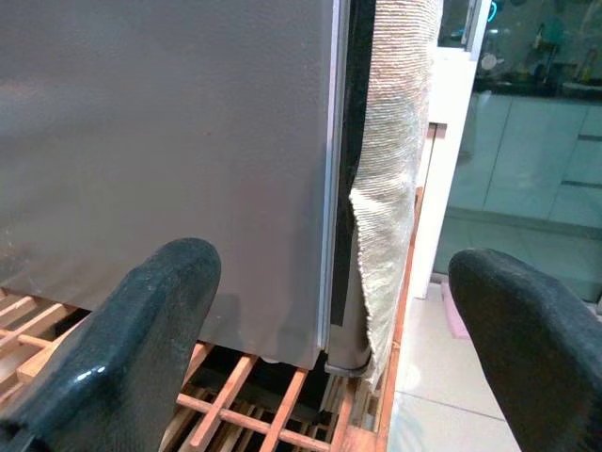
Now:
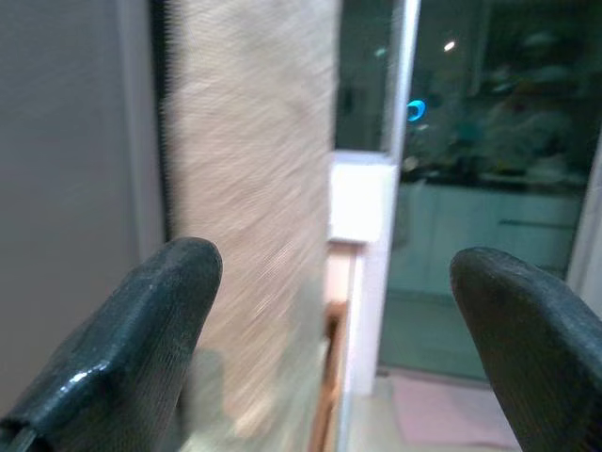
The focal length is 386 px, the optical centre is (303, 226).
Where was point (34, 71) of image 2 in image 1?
out of view
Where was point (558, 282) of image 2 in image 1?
on the gripper
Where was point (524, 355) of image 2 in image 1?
on the gripper
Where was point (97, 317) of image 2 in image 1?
on the gripper
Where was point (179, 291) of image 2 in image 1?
on the gripper
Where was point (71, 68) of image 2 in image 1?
out of view
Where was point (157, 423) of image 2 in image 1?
on the gripper
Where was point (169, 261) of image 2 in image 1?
on the gripper
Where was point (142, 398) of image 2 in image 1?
on the gripper
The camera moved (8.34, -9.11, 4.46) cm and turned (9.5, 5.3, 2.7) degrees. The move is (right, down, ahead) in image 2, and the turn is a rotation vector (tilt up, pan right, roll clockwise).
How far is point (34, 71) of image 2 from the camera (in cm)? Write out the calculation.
In image 1: out of view, so can't triangulate
Estimated depth ≈ 13.6 cm
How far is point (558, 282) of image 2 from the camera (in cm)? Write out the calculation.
In image 1: it moves with the camera, so can't triangulate
Estimated depth ≈ 7.3 cm
